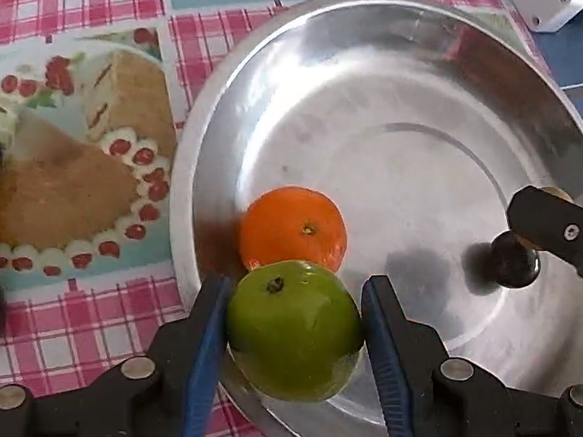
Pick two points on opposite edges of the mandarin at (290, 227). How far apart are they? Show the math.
Physical size ≈ 4.0 cm
Opposite edges: (238, 227), (346, 229)
Size in pixels = √((346 - 238)² + (229 - 227)²) = 108 px
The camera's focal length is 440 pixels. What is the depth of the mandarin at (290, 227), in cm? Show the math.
Distance from the camera = focal length × physical size / size in pixels = 440 × 4.0 / 108 = 16.3 cm
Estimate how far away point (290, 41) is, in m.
0.192
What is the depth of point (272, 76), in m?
0.193
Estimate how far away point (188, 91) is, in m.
0.200
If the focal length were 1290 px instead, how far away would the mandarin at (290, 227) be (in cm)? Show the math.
Distance from the camera = focal length × physical size / size in pixels = 1290 × 4.0 / 108 = 47.8 cm
